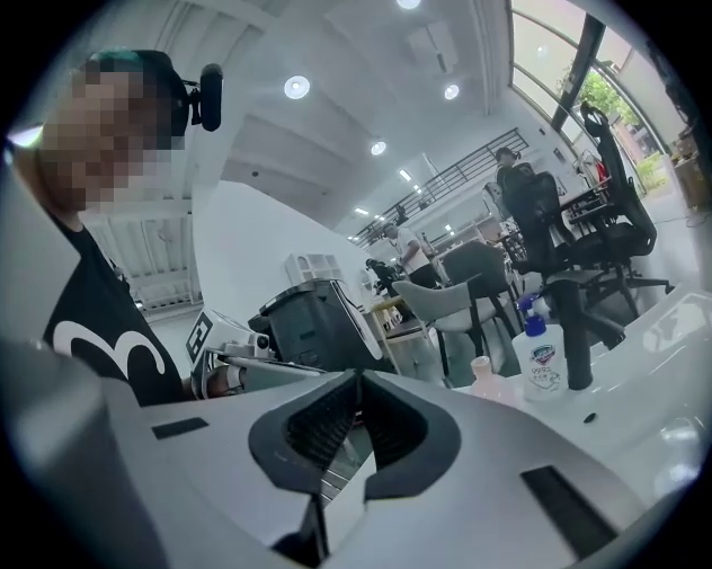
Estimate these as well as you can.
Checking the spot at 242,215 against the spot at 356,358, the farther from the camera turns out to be the spot at 242,215.
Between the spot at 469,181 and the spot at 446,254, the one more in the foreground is the spot at 446,254.
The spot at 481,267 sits 1.00 metres from the camera.
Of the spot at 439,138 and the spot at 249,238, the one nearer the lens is the spot at 249,238.
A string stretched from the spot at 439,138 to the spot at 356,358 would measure 6.93 metres.
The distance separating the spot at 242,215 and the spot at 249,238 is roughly 0.44 metres.
